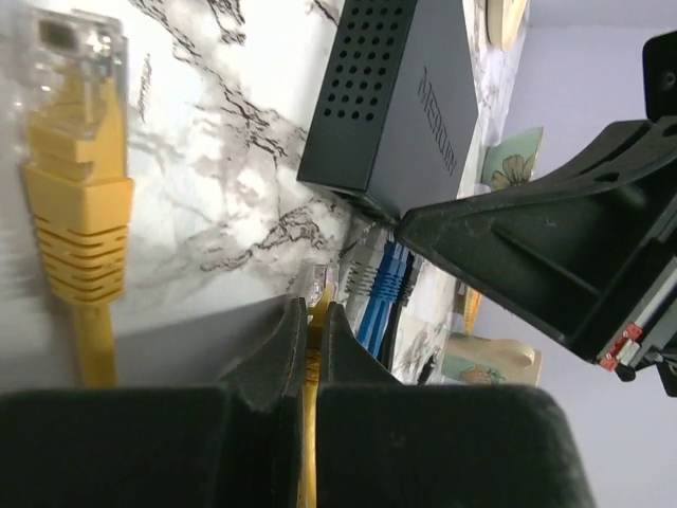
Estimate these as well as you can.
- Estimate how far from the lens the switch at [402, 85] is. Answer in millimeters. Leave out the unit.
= 132
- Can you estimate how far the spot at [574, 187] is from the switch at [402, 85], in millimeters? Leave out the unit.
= 78
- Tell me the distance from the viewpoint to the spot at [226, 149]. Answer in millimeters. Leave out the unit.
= 102
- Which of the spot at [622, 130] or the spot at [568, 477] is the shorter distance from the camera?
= spot at [568, 477]
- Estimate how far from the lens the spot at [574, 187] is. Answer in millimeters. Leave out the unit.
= 156
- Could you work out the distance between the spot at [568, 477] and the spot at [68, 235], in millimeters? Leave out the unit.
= 71
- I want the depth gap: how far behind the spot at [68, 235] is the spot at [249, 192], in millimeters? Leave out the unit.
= 50
